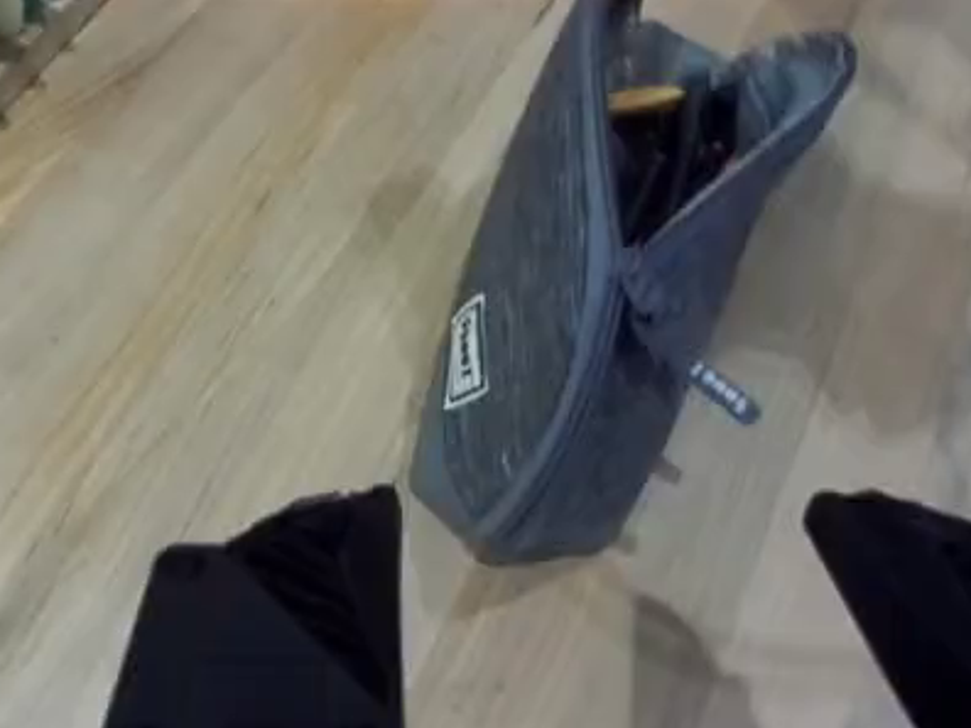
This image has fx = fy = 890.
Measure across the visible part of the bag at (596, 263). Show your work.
Actual size ~ 8.9 cm
Opposite edges: (487, 208), (712, 322)
Size in the image = sqrt((712 - 487)**2 + (322 - 208)**2) = 252 px
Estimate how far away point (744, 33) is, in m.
0.435
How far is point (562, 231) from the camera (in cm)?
27.2
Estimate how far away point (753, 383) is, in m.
0.356
